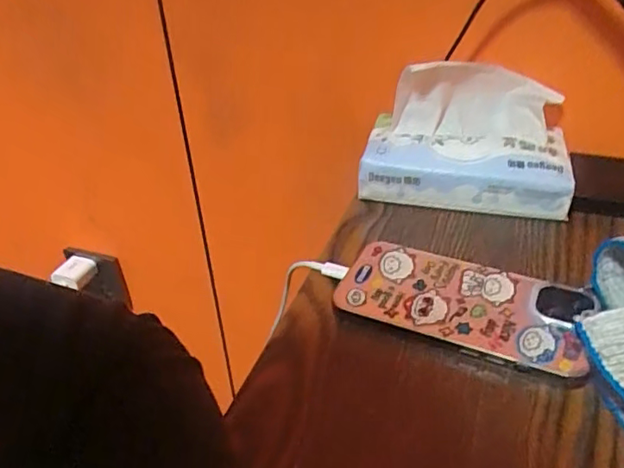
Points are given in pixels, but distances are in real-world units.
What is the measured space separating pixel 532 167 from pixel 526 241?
2.01 inches

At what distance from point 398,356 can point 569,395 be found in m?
0.087

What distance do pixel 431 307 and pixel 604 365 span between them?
94 millimetres

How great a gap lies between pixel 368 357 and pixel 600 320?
11.8cm

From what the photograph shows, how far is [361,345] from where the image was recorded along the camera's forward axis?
32.2cm

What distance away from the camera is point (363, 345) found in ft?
1.055

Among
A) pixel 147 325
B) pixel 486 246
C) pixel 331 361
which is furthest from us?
pixel 486 246

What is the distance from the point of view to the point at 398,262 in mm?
356

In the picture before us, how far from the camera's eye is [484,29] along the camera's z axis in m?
0.376

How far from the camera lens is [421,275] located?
34.7 cm

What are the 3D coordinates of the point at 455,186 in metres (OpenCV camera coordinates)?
(0.100, -0.033, 0.398)

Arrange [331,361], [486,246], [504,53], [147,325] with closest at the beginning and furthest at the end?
1. [147,325]
2. [331,361]
3. [486,246]
4. [504,53]

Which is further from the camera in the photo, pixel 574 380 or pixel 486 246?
pixel 486 246

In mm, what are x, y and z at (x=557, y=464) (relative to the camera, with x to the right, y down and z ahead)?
(113, 106, 261)

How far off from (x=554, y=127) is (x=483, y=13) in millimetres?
108

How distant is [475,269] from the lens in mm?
346

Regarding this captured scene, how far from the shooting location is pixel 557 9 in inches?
15.35

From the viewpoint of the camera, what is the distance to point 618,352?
0.843ft

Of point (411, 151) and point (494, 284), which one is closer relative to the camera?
point (494, 284)

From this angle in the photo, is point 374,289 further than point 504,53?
No

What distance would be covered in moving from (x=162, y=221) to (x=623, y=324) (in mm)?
581

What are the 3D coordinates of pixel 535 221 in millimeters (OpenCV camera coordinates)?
(155, -9, 395)

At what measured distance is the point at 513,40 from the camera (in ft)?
1.331
